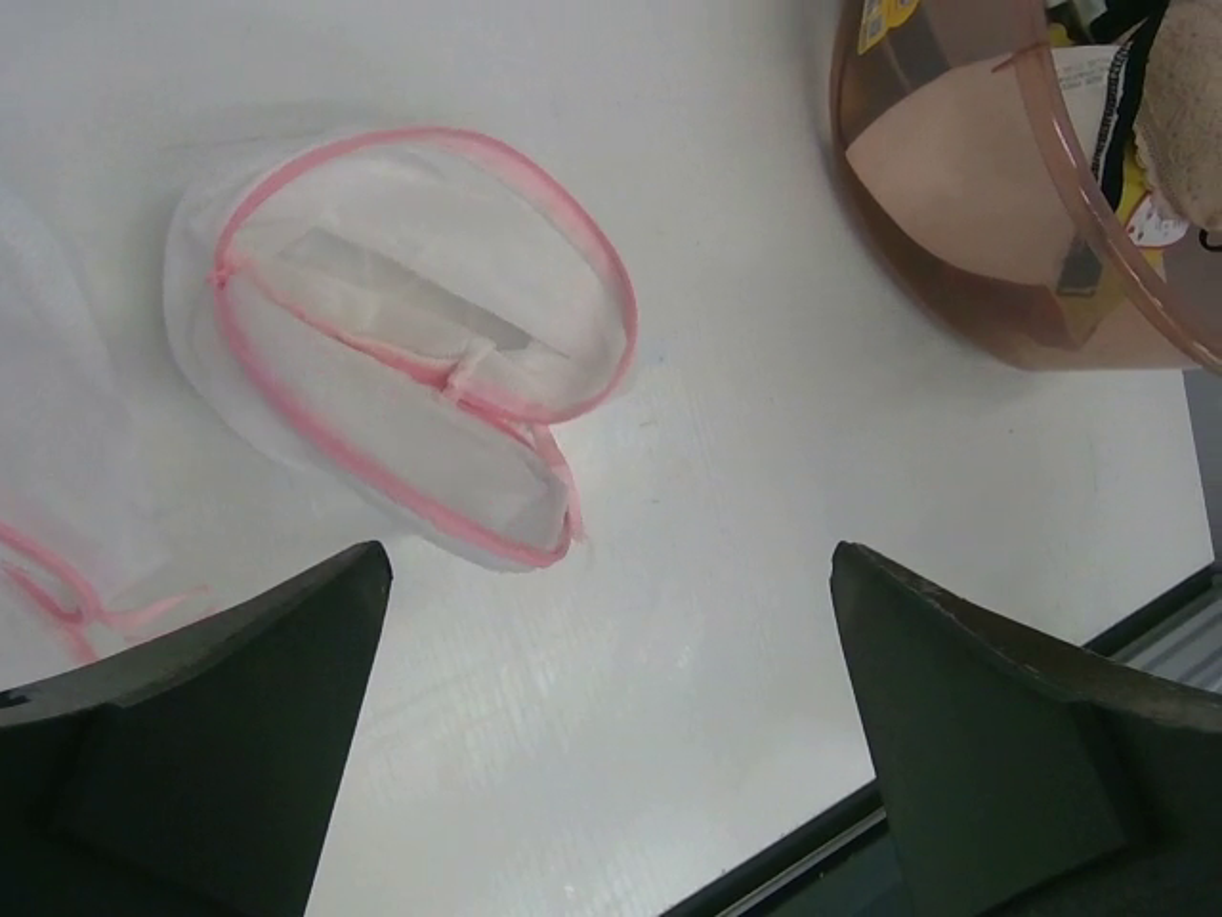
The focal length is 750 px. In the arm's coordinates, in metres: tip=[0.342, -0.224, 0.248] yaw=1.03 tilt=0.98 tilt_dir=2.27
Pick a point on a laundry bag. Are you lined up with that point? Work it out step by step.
Laundry bag: pixel (411, 354)
Going straight down, the gripper lands at: (402, 516)
Offset right in the picture ≈ 0.003 m
Offset up in the picture ≈ 0.078 m
Picture right, in the arm's axes = (cos(yaw), sin(yaw)) = (cos(1.03), sin(1.03)) = (0.515, 0.857)
Picture up, in the arm's axes = (-sin(yaw), cos(yaw)) = (-0.857, 0.515)
Move = offset right * picture right + offset up * picture up = 0.003 * (0.515, 0.857) + 0.078 * (-0.857, 0.515) = (-0.065, 0.043) m
Goal = tip + move = (0.342, -0.224) + (-0.065, 0.043) = (0.277, -0.181) m
Length of the move = sqrt((-0.065)^2 + 0.043^2) = 0.078 m
Lined up (within 0.02 m)? 0.078 >= 0.02, so no
